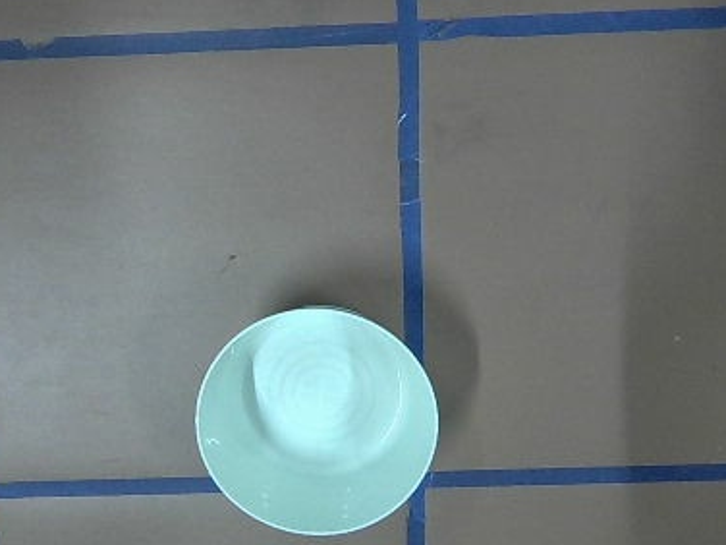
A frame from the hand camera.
Question: Edge to edge, how wide is the mint green bowl?
Options: 7.4 cm | 12.0 cm | 4.6 cm | 19.4 cm
Answer: 12.0 cm

Question: How far away does the mint green bowl sit from the point where this was shot?
Options: 223.8 cm | 48.3 cm | 22.5 cm | 104.0 cm
Answer: 48.3 cm

